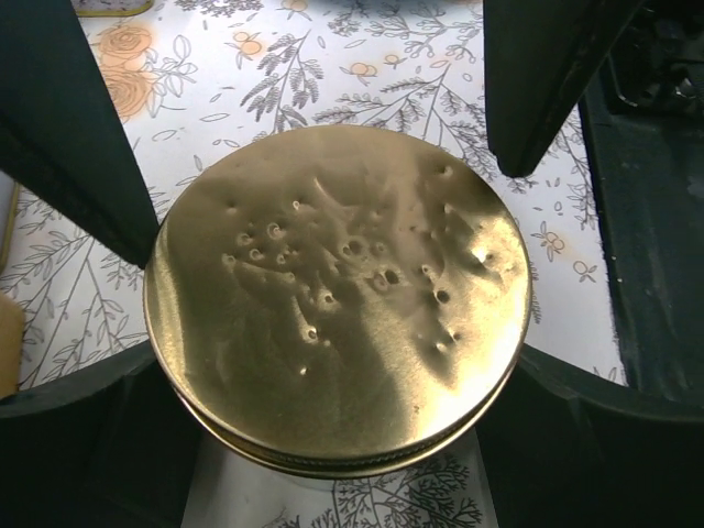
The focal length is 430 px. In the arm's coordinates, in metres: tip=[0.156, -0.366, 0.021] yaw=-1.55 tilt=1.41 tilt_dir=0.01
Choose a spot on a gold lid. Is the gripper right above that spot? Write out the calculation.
Gold lid: pixel (338, 283)
Spot straight below the gripper: (339, 320)
Gap right in the image ~ -0.003 m
Gap up in the image ~ -0.019 m (measured parallel to the ground, though from here the point appears above the landing spot)
Image right, in the arm's axes = (cos(yaw), sin(yaw)) = (cos(-1.55), sin(-1.55)) = (0.021, -1.000)
Image up, in the arm's axes = (-sin(yaw), cos(yaw)) = (1.000, 0.021)
Move = gap right * image right + gap up * image up = -0.003 * (0.021, -1.000) + (-0.019) * (1.000, 0.021) = (-0.019, 0.003) m
Goal = tip + move = (0.156, -0.366) + (-0.019, 0.003) = (0.137, -0.363) m
Length of the move = sqrt((-0.019)**2 + 0.003**2) = 0.019 m
Lined up (within 0.02 m)? 0.019 < 0.02, so yes
